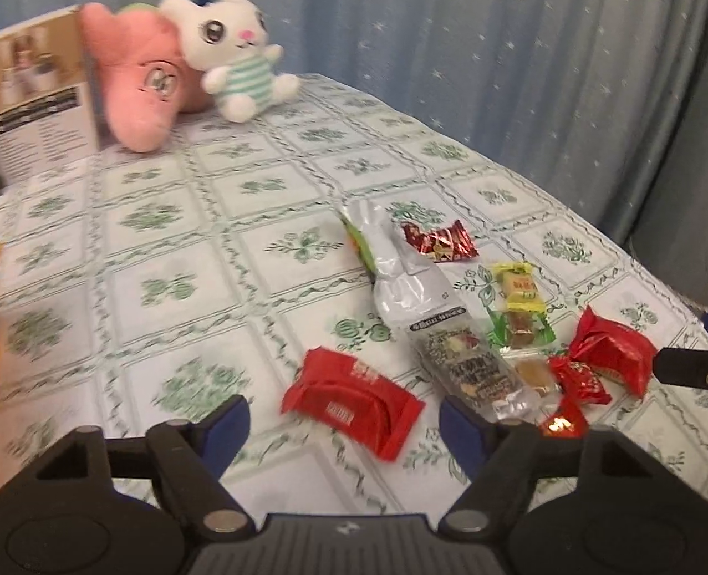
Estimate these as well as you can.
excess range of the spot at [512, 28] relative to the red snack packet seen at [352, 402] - 21.3 in
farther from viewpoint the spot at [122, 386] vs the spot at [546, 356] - the spot at [546, 356]
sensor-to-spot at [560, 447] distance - 3.2 in
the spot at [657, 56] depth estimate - 28.1 in
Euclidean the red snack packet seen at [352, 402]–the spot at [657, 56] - 44.9 in
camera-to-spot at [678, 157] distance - 32.9 in
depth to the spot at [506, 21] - 27.9 in
